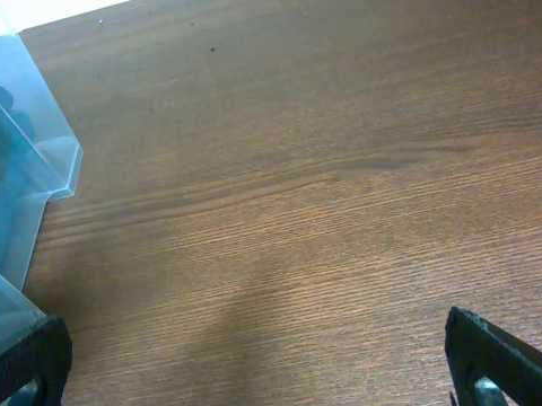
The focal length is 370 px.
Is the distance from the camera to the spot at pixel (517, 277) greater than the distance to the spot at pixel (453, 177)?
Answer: No.
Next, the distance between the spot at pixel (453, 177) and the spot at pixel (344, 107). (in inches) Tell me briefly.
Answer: roughly 4.1 inches
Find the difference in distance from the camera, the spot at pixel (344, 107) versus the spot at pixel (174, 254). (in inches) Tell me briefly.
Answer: 2.6 inches more distance.
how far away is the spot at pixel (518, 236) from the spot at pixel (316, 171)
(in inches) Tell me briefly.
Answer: That's roughly 5.1 inches.
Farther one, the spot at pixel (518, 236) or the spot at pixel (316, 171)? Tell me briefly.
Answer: I'd go with the spot at pixel (316, 171).
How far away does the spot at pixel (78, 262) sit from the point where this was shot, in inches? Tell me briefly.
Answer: 9.9 inches.
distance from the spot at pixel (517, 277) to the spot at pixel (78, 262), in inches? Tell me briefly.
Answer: That's roughly 10.8 inches.
